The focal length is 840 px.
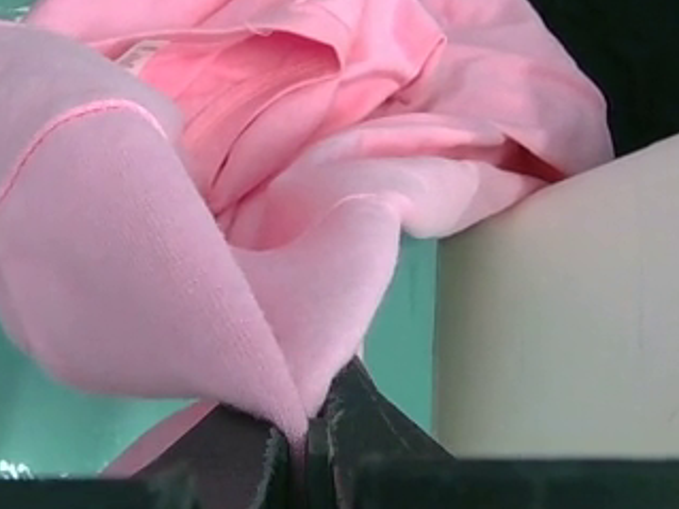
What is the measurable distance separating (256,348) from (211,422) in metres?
0.013

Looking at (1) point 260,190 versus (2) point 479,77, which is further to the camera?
(2) point 479,77

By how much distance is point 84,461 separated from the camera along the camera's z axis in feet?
1.135

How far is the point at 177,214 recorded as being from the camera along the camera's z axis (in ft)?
0.416

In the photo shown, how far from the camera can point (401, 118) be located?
15.60 inches

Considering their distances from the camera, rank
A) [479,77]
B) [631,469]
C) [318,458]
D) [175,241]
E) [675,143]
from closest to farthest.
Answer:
[631,469]
[318,458]
[175,241]
[675,143]
[479,77]

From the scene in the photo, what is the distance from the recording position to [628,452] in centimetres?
35.7

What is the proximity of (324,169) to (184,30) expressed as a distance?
0.087 m

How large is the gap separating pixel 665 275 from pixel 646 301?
0.014m

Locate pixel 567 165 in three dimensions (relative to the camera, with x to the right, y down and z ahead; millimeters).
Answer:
(124, -49, 458)

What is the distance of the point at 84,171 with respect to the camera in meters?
0.134

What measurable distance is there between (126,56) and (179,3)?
4.3 cm

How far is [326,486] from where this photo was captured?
81mm

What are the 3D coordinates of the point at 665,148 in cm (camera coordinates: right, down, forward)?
(14.6, -4.8, 37.6)

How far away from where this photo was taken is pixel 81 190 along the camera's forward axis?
0.437ft

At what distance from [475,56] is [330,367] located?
369 millimetres

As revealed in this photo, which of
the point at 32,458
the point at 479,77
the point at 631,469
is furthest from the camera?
the point at 479,77

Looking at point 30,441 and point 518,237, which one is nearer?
point 30,441

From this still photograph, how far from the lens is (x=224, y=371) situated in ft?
0.359

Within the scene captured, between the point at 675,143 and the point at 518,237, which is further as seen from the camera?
the point at 518,237

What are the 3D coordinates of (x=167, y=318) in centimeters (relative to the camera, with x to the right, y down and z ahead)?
(-2.5, 0.9, 11.9)

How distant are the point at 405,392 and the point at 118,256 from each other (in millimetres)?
319

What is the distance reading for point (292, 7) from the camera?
366mm
